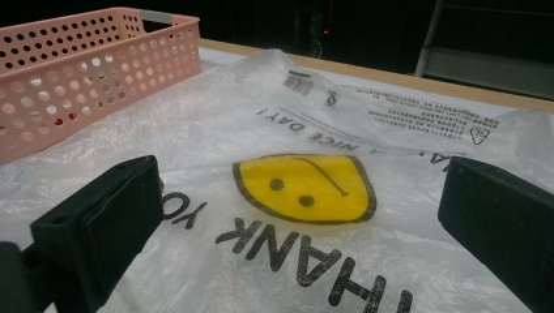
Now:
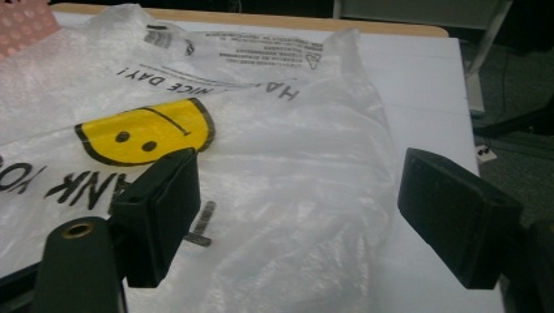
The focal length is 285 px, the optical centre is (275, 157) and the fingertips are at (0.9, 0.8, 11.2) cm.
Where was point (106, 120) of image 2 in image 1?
[263, 164]
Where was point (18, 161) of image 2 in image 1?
[177, 190]
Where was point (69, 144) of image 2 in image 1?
[224, 181]
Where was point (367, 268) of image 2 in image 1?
out of view
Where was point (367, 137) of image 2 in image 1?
out of view
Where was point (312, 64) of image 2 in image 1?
[476, 139]
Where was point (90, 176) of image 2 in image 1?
[263, 228]
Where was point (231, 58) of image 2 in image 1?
[381, 117]
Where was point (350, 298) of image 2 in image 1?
out of view
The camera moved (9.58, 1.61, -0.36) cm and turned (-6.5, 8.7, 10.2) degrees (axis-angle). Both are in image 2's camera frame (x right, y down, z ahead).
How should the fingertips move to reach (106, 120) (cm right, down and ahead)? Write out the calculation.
In image 1: (263, 164)
Lens distortion: small
Without the rotation = (263, 164) rotated by (6.5, -8.7, -10.2) degrees = (218, 138)
Disparity in x = 218 - 106 = 112 px
Pixels from centre = 218 - 275 = -57 px
Depth = (focal length * move right - pixels from centre * move ahead) / disparity = (285 * 9.58 - (-57) * (-0.36)) / 112 = (2730.3 - 20.52) / 112 = 2709.78 / 112 = 24.2 cm
Right of the camera: about -14.5 cm
Down from the camera: about -3.2 cm
Offset = (right, down, depth) - fingertips = (-14.5, -3.2, 24.2) - (0.9, 0.8, 11.2) = (-15.4, -4.0, 13.0) cm
Would the fingertips close on that exact spot? no
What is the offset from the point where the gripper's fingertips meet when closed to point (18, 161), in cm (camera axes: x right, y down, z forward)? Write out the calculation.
In image 1: (177, 190)
Lens distortion: small
Without the rotation = (177, 190) rotated by (6.5, -8.7, -10.2) degrees = (132, 180)
Disparity in x = 132 - 18 = 114 px
Pixels from centre = 132 - 275 = -143 px
Depth = (focal length * move right - pixels from centre * move ahead) / disparity = (285 * 9.58 - (-143) * (-0.36)) / 114 = (2730.3 - 51.48) / 114 = 2678.82 / 114 = 23.5 cm
Right of the camera: about -21.4 cm
Down from the camera: about 0.3 cm
Offset = (right, down, depth) - fingertips = (-21.4, 0.3, 23.5) - (0.9, 0.8, 11.2) = (-22.3, -0.5, 12.3) cm
Would the fingertips close on that exact spot? no
